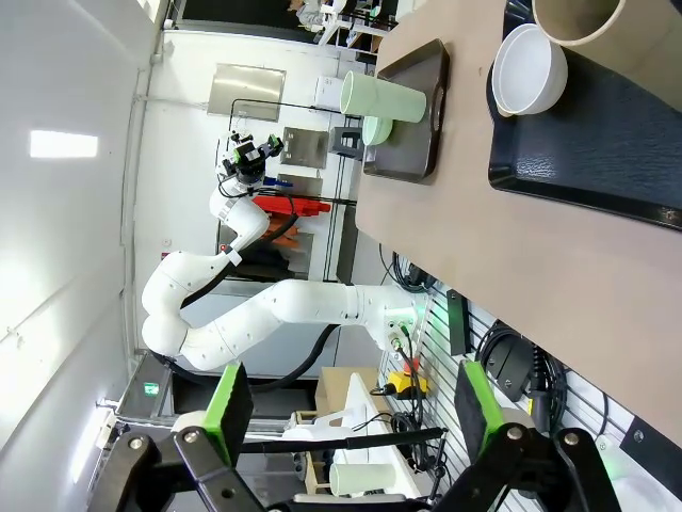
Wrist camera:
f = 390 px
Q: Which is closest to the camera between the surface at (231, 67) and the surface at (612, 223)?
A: The surface at (612, 223)
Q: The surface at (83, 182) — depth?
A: About 242 cm
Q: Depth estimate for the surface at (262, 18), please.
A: About 353 cm
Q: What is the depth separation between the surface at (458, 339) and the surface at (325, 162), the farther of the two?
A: About 330 cm
